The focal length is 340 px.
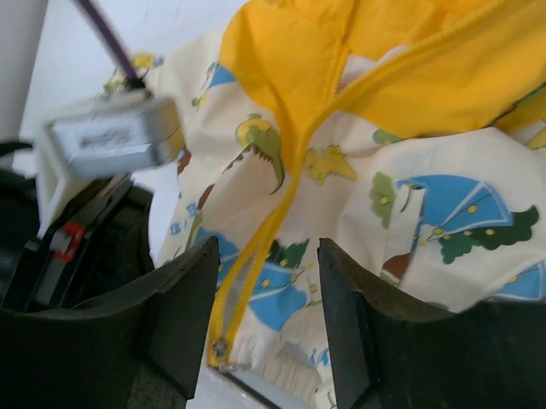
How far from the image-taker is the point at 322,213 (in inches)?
10.70

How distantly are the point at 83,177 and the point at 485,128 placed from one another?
225 millimetres

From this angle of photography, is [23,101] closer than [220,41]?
No

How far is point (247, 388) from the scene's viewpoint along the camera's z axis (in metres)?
0.327

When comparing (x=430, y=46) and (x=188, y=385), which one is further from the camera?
(x=430, y=46)

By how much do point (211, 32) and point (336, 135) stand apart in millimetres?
230

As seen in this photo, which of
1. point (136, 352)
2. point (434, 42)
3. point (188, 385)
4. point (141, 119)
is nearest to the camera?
point (136, 352)

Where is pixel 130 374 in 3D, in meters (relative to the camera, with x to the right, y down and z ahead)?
(-0.030, 0.034, 0.066)

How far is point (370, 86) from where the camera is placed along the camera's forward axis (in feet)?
0.788

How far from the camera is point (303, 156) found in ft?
0.890

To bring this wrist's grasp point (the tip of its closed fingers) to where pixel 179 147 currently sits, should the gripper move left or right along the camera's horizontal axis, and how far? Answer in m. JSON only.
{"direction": "left", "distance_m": 0.040}

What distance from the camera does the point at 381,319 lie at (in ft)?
0.206

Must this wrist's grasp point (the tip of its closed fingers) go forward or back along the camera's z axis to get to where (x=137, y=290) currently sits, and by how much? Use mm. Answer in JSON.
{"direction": "back", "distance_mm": 63}

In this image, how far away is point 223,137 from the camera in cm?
29.9

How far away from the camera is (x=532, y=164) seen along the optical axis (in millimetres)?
189

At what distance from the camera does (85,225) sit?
15.7cm

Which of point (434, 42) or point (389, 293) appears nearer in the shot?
point (389, 293)

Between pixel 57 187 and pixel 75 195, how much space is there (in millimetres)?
11

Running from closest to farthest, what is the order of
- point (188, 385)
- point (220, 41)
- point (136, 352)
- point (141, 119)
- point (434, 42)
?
1. point (136, 352)
2. point (188, 385)
3. point (141, 119)
4. point (434, 42)
5. point (220, 41)

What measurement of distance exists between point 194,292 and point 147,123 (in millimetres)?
71

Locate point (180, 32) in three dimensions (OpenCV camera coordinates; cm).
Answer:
(-13.0, -22.0, 43.0)

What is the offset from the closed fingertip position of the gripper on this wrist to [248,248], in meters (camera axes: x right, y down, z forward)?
(-0.018, 0.015, 0.100)

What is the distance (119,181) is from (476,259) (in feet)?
0.695

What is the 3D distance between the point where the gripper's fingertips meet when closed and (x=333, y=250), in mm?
34

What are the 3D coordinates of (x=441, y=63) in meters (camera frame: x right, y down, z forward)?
(0.106, -0.091, 0.219)

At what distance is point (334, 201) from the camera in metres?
0.270

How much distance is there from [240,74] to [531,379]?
32.7 centimetres
